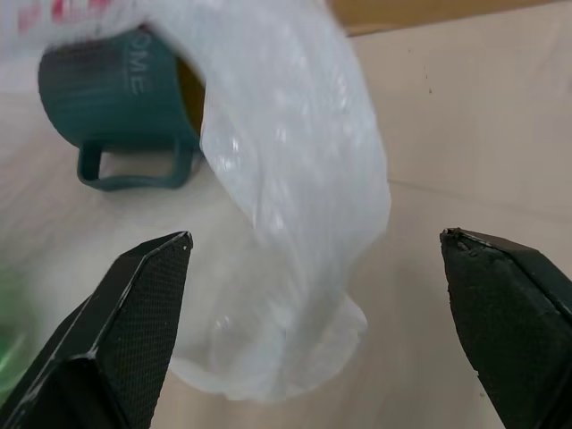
> From where this photo was taken, how far away is pixel <180, 280>? No need to be exact.
about 10 centimetres
> I want the one farther from the camera, pixel <514, 215> or pixel <60, 126>.
pixel <60, 126>
> Camera-to-pixel <503, 332> range? No need to be exact.
about 7 centimetres
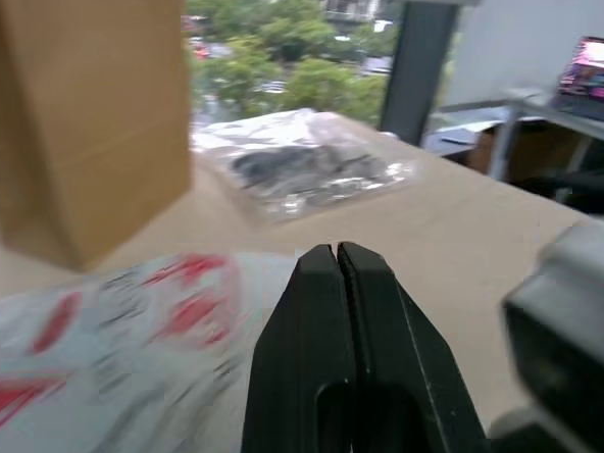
> From where this photo was taken, how far away is pixel <352, 308>? No need to be exact.
about 7 centimetres
> I want the one farther from the camera, pixel <15, 39> or pixel <32, 162>.
pixel <32, 162>
> Camera-to-pixel <122, 242> range? No need to be exact.
about 41 centimetres
